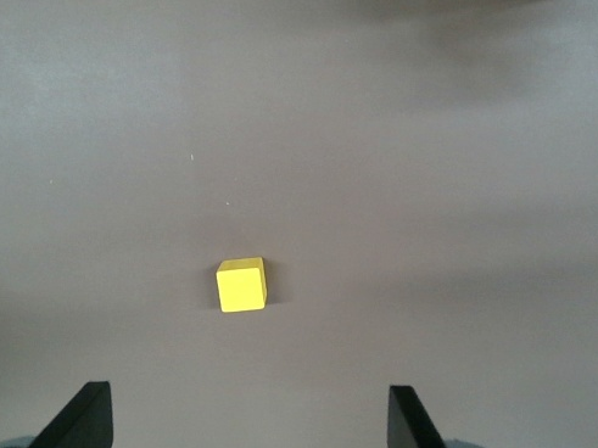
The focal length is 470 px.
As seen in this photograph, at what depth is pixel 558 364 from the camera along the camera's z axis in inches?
23.81

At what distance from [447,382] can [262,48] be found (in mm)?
472

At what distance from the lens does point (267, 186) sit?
55.8cm

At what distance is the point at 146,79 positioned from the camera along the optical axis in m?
0.53

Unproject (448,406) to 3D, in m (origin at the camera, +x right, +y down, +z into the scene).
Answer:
(0.195, 0.237, 0.616)

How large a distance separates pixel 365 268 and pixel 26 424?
502mm

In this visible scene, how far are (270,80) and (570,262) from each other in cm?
42.0

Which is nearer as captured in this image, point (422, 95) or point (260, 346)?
point (422, 95)

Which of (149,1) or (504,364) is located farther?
(504,364)

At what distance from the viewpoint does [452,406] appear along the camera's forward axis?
616 millimetres

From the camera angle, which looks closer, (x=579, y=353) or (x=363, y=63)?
(x=363, y=63)

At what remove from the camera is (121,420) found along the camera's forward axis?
2.036ft

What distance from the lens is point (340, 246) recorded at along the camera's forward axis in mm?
573

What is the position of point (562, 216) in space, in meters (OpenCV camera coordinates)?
(0.313, -0.010, 0.567)

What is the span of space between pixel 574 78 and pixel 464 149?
14.2 cm

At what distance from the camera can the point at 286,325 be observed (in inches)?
23.37

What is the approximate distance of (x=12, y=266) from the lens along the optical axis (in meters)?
0.58

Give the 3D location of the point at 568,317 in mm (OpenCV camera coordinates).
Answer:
(335, 116, 592)

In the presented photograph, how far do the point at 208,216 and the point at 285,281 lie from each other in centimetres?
12.3

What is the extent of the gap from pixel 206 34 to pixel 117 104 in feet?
0.43

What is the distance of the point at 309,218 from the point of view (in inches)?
22.28
